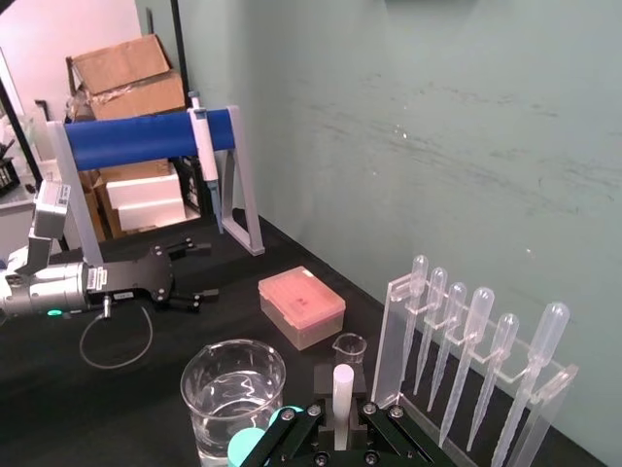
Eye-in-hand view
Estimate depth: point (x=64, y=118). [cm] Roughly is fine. 237 centimetres.
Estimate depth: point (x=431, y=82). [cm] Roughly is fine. 76 centimetres.
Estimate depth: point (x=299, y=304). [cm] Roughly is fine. 55 centimetres.
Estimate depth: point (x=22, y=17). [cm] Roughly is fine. 208 centimetres.
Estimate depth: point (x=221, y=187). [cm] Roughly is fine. 88 centimetres.
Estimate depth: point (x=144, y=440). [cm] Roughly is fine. 42 centimetres.
